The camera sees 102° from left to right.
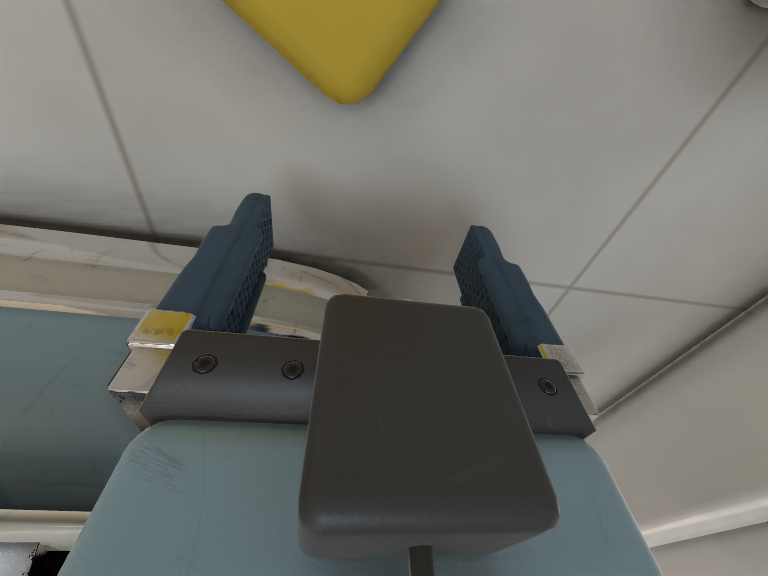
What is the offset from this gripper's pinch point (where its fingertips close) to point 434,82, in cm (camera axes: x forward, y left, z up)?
(0.4, -3.2, 7.9)

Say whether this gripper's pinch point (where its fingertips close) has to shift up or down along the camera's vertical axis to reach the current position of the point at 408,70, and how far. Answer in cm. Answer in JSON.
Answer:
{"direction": "up", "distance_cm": 8.2}

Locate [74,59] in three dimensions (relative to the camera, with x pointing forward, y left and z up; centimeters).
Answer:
(14.8, 14.7, 10.9)

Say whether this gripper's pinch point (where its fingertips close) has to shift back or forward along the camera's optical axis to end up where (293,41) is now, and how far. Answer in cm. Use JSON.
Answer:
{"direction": "back", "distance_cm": 3.6}

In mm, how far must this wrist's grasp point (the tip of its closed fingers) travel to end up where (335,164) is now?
61

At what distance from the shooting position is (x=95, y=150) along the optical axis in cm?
17.6

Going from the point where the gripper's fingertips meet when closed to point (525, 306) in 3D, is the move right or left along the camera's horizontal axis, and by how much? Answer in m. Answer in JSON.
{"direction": "right", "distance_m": 0.058}

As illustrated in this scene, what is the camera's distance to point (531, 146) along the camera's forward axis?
18.3 centimetres

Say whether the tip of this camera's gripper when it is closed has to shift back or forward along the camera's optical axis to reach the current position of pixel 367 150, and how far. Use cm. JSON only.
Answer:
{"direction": "forward", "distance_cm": 2.5}

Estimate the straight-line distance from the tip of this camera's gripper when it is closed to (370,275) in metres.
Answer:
0.09

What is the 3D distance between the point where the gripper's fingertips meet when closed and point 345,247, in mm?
75

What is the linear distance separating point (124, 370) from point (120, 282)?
0.13 metres

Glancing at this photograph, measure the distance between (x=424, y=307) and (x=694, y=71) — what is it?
21.6 centimetres

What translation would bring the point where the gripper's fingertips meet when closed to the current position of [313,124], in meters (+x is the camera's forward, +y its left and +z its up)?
(0.015, 0.032, 0.063)

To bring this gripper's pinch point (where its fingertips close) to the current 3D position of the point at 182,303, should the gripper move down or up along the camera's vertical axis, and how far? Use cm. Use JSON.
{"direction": "down", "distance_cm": 3.1}

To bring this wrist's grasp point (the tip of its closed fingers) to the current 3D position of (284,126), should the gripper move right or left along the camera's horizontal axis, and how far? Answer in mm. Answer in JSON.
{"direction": "left", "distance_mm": 48}

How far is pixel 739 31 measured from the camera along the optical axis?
5.88 inches

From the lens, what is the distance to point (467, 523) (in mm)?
35

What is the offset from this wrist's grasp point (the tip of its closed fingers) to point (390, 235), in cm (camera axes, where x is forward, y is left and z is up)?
(6.6, -1.1, 1.1)

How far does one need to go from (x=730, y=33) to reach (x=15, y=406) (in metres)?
0.35
